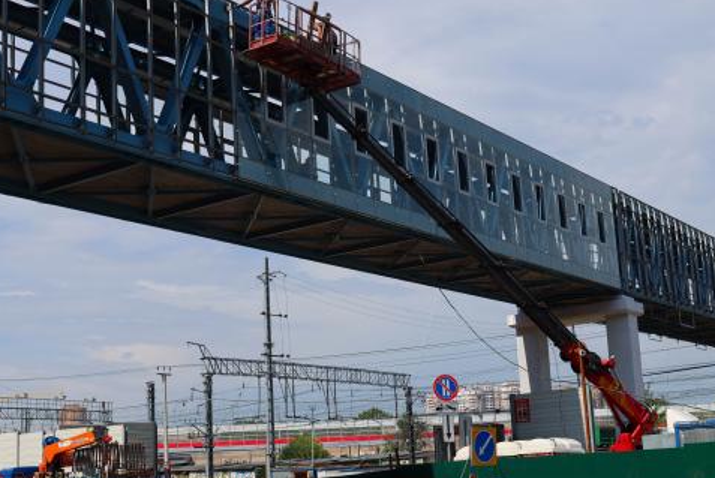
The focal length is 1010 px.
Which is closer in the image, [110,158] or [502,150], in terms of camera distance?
[110,158]

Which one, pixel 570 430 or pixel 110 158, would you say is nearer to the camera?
pixel 110 158

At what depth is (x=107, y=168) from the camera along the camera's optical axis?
71.5ft

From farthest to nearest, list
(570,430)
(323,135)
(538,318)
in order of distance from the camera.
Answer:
(570,430), (538,318), (323,135)

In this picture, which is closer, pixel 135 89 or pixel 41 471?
pixel 135 89

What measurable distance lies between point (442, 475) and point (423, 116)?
1127cm

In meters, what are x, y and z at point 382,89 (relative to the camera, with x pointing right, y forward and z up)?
(0.74, 29.48, 4.31)

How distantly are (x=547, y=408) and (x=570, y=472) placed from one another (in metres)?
20.7

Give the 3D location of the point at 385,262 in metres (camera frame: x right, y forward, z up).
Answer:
(0.93, 32.94, -0.78)

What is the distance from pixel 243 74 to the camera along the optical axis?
83.6ft

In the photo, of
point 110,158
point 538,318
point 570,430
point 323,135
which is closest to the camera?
point 110,158

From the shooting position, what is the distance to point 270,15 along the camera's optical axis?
2437cm

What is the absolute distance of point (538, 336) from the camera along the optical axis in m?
44.5

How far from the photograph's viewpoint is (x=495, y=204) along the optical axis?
113 ft

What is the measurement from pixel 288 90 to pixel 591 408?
16312mm

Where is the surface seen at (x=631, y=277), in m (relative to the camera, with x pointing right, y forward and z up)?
(11.93, 43.86, -1.69)

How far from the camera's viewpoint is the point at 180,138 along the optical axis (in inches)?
878

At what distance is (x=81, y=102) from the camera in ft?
66.1

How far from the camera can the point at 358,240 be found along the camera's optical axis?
29.6 meters

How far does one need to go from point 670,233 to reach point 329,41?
29247 millimetres

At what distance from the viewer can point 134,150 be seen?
2086cm

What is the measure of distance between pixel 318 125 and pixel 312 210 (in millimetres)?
2429

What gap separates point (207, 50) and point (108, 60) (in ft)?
9.38
